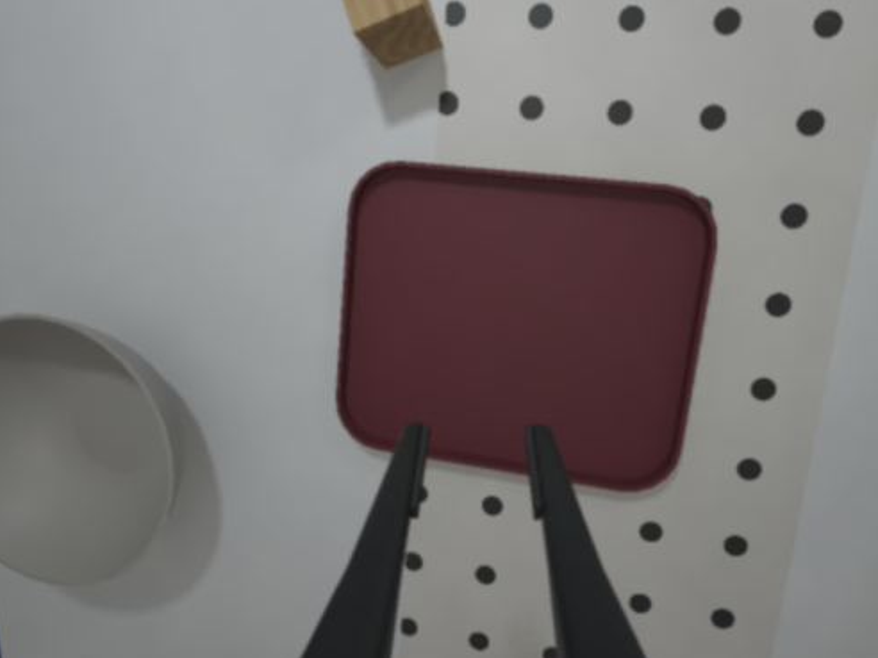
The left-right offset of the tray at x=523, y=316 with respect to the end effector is 1.1 inches to the right.
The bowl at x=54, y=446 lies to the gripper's left.
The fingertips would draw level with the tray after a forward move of 5.9 inches.
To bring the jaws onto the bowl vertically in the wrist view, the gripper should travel 7.0 inches down.
